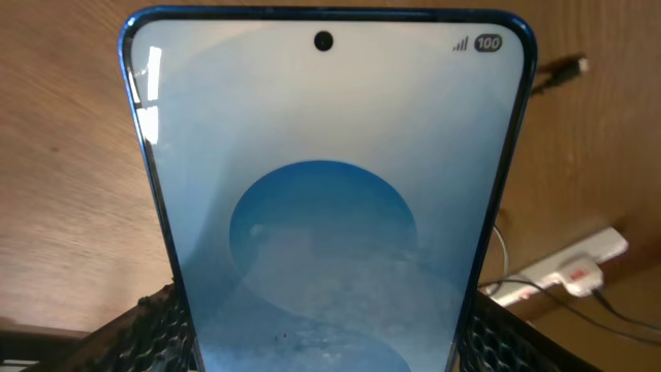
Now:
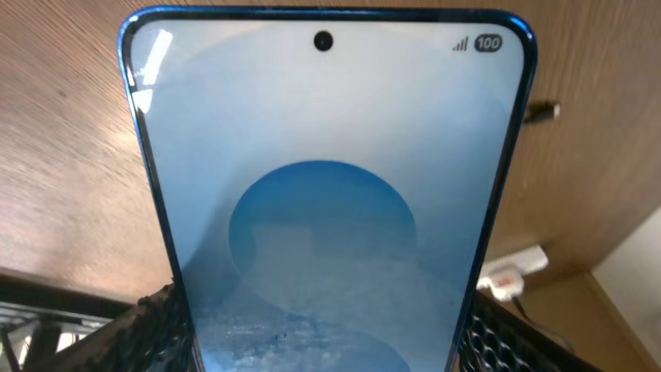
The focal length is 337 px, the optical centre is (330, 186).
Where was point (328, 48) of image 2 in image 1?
moved
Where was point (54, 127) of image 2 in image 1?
[58, 183]
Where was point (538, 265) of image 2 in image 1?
[616, 250]
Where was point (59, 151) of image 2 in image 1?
[69, 206]
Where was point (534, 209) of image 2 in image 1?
[590, 185]
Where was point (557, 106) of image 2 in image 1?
[582, 61]
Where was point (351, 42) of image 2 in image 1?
moved
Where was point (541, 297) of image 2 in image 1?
[629, 287]
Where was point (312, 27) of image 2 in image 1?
moved
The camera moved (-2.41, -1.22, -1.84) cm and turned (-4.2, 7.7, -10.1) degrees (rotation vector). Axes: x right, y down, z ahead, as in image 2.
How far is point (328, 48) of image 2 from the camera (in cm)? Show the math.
Same point in image 1: it moved, so can't triangulate
Depth by eye ≈ 6.2 cm
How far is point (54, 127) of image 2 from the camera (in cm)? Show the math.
Same point in image 1: (58, 183)
Lens distortion: small
Without the rotation = (58, 183) rotated by (4.2, -7.7, 10.1) degrees = (-21, 97)
Parallax in x = -21 − 54 = -75 px
Pixels from centre = -21 − 330 = -351 px
Depth = (focal length × move right − pixels from centre × move ahead) / parallax = (337 × (-2.41) − (-351) × (-1.84)) / (-75) = (-812.17 − 645.84) / (-75) = -1458.01 / (-75) = 19.4 cm
